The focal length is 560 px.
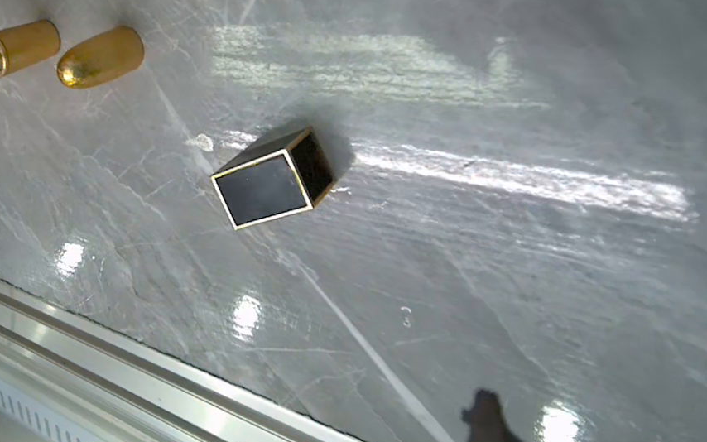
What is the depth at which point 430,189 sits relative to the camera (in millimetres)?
209

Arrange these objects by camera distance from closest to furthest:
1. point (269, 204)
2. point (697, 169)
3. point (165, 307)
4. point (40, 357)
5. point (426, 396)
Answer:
point (697, 169) → point (269, 204) → point (426, 396) → point (165, 307) → point (40, 357)

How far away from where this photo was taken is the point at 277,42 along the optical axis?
0.202m

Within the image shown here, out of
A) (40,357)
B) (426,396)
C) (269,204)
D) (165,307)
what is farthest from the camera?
(40,357)

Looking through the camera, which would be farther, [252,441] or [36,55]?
[252,441]

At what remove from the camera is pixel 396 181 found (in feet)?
0.696

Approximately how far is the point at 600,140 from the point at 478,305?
0.067 metres

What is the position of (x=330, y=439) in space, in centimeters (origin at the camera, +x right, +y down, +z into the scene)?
(-1.5, 9.3, 28.3)

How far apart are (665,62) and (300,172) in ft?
0.342

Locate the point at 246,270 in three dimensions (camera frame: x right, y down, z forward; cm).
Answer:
(-5.0, 2.1, 25.7)

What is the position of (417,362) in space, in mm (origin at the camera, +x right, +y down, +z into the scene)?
(21, 50, 244)

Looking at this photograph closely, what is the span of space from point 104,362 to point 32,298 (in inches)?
2.61

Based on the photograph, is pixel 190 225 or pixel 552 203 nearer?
pixel 552 203

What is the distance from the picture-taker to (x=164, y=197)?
0.839ft

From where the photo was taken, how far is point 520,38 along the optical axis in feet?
0.586

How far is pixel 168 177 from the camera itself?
249 mm

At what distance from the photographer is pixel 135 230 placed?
273mm

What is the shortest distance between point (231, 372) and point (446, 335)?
0.114 meters

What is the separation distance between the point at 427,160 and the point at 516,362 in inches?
2.89

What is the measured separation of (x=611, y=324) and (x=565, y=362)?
0.066 feet

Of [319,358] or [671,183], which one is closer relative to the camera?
[671,183]

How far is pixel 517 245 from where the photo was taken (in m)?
0.208

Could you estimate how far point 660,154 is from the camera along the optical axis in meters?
0.182
